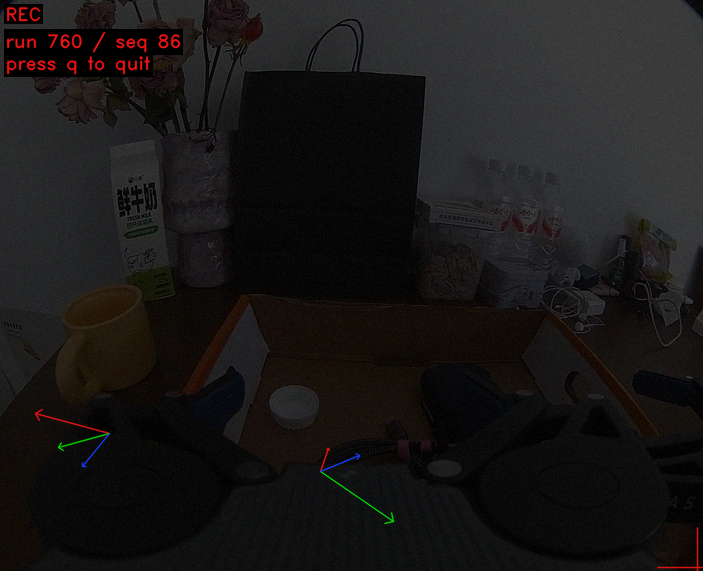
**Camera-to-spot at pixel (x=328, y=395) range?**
~29.0cm

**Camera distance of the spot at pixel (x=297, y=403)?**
~26.0cm

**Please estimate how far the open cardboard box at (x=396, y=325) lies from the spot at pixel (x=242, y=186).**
~28.4cm

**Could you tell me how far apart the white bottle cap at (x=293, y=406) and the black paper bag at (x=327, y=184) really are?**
~29.5cm

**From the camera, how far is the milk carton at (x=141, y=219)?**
~37.8cm

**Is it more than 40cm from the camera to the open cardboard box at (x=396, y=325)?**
no

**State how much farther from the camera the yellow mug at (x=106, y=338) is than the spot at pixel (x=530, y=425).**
~15.8cm

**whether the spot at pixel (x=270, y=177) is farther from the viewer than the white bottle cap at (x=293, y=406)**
yes

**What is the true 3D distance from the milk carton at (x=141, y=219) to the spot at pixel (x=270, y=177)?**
~19.2cm

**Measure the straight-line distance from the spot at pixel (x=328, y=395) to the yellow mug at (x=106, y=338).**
~21.4cm

